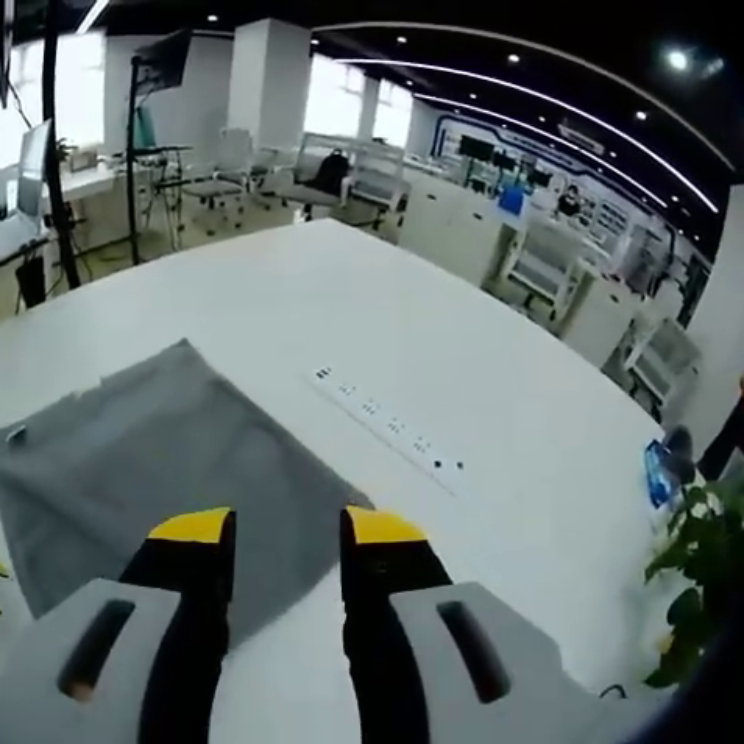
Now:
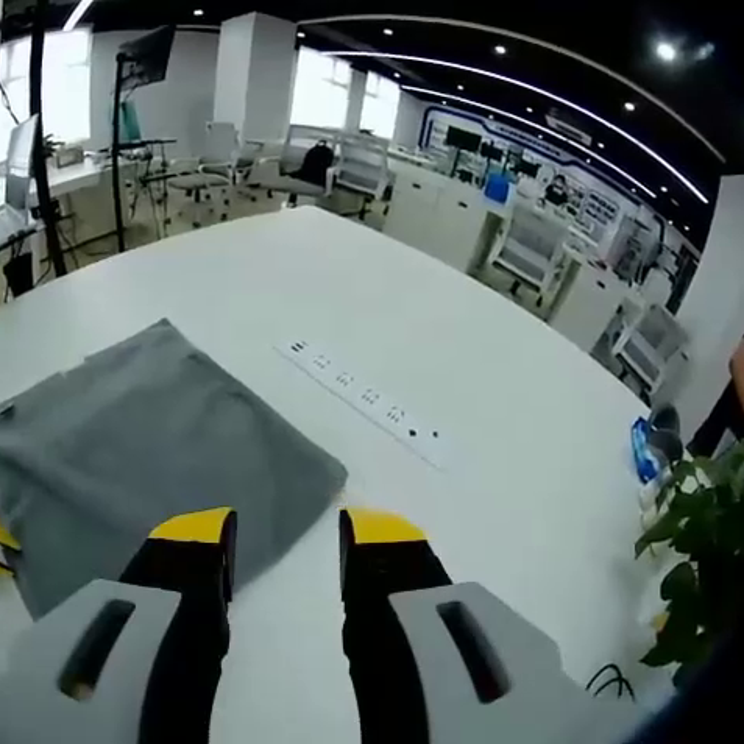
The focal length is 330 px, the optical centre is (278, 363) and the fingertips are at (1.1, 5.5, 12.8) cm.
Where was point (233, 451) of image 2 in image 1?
[257, 485]
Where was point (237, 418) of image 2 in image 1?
[262, 451]
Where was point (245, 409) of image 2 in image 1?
[270, 441]
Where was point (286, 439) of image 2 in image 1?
[312, 473]
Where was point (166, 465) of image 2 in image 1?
[188, 499]
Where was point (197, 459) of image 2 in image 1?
[220, 493]
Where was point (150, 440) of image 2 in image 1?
[171, 472]
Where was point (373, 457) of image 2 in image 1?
[398, 490]
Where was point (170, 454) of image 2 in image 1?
[191, 487]
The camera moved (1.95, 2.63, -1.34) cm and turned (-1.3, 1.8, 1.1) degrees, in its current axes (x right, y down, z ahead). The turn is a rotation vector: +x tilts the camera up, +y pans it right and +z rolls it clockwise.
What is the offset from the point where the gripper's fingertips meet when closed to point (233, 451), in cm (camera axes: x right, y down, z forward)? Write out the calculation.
Match in image 1: (257, 485)
Lens distortion: too large to triangulate
Depth by eye: about 34.9 cm
Right of the camera: about -5.0 cm
Down from the camera: about 9.6 cm
Offset = (right, down, depth) - fingertips = (-5.0, 9.6, 34.9) - (1.1, 5.5, 12.8) = (-6.1, 4.1, 22.1) cm
Would closing now pinch that exact spot? no
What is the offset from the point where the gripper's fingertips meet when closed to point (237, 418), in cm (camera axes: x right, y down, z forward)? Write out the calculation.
Match in image 1: (262, 451)
Lens distortion: small
With the camera's turn undone = (262, 451) rotated by (1.3, -1.8, -1.1) degrees = (253, 444)
Parallax in y = 444 - 418 = 26 px
Pixels from centre = 444 - 363 = 81 px
Depth = (focal length * move down - pixels from centre * move ahead) / parallax = (330 * 2.63 - 81 * (-1.34)) / 26 = (867.9 - (-108.54)) / 26 = 976.44 / 26 = 37.6 cm
Right of the camera = (x - centre x) * depth / focal length = (237 - 278) * 37.6 / 330 = -4.7 cm
Down from the camera = (y - centre y) * depth / focal length = (418 - 363) * 37.6 / 330 = 6.3 cm
Offset = (right, down, depth) - fingertips = (-4.7, 6.3, 37.6) - (1.1, 5.5, 12.8) = (-5.8, 0.8, 24.8) cm
Would closing now pinch that exact spot? no
